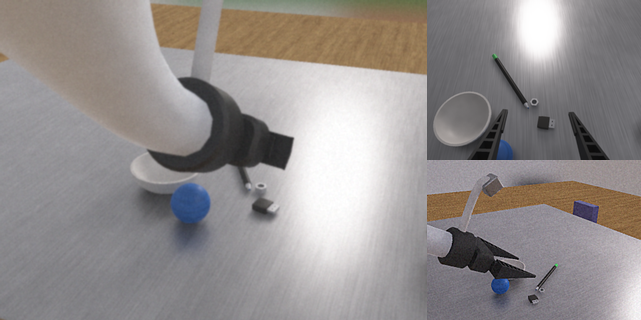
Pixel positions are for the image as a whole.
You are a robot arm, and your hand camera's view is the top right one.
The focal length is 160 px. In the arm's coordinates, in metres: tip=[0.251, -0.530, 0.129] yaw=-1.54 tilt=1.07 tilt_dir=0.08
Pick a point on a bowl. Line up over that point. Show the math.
Bowl: at (462, 118)
Going straight down, the gripper lands at: (539, 133)
Error right in the picture: about -0.128 m
Error up in the picture: about 0.023 m
Picture right, in the arm's axes = (cos(yaw), sin(yaw)) = (cos(-1.54), sin(-1.54)) = (0.031, -1.000)
Picture up, in the arm's axes = (-sin(yaw), cos(yaw)) = (1.000, 0.031)
Move = error right * picture right + error up * picture up = -0.128 * (0.031, -1.000) + 0.023 * (1.000, 0.031) = (0.019, 0.129) m
New position = tip + move = (0.251, -0.530) + (0.019, 0.129) = (0.270, -0.401) m
Length of the move = sqrt(0.019^2 + 0.129^2) = 0.130 m
Lined up before the move (within 0.02 m)? 0.130 >= 0.02, so no
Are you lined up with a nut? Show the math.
Nut: at (533, 100)
Going straight down, the gripper lands at: (539, 133)
Error right in the picture: about -0.010 m
Error up in the picture: about 0.056 m
Picture right, in the arm's axes = (cos(yaw), sin(yaw)) = (cos(-1.54), sin(-1.54)) = (0.031, -1.000)
Picture up, in the arm's axes = (-sin(yaw), cos(yaw)) = (1.000, 0.031)
Move = error right * picture right + error up * picture up = -0.010 * (0.031, -1.000) + 0.056 * (1.000, 0.031) = (0.056, 0.012) m
New position = tip + move = (0.251, -0.530) + (0.056, 0.012) = (0.307, -0.518) m
Length of the move = sqrt(0.056^2 + 0.012^2) = 0.057 m
Lined up (within 0.02 m)? 0.057 >= 0.02, so no
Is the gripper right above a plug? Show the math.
Plug: at (545, 123)
Going straight down, the gripper lands at: (539, 133)
Error right in the picture: about 0.009 m
Error up in the picture: about 0.015 m
Picture right, in the arm's axes = (cos(yaw), sin(yaw)) = (cos(-1.54), sin(-1.54)) = (0.031, -1.000)
Picture up, in the arm's axes = (-sin(yaw), cos(yaw)) = (1.000, 0.031)
Move = error right * picture right + error up * picture up = 0.009 * (0.031, -1.000) + 0.015 * (1.000, 0.031) = (0.015, -0.009) m
New position = tip + move = (0.251, -0.530) + (0.015, -0.009) = (0.266, -0.539) m
Length of the move = sqrt(0.015^2 + (-0.009)^2) = 0.017 m
Lined up (within 0.02 m)? 0.017 < 0.02, so yes
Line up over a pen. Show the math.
Pen: at (510, 81)
Going straight down, the gripper lands at: (539, 133)
Error right in the picture: about -0.054 m
Error up in the picture: about 0.093 m
Picture right, in the arm's axes = (cos(yaw), sin(yaw)) = (cos(-1.54), sin(-1.54)) = (0.031, -1.000)
Picture up, in the arm's axes = (-sin(yaw), cos(yaw)) = (1.000, 0.031)
Move = error right * picture right + error up * picture up = -0.054 * (0.031, -1.000) + 0.093 * (1.000, 0.031) = (0.091, 0.057) m
New position = tip + move = (0.251, -0.530) + (0.091, 0.057) = (0.342, -0.473) m
Length of the move = sqrt(0.091^2 + 0.057^2) = 0.107 m
Lined up before the move (within 0.02 m)? 0.107 >= 0.02, so no
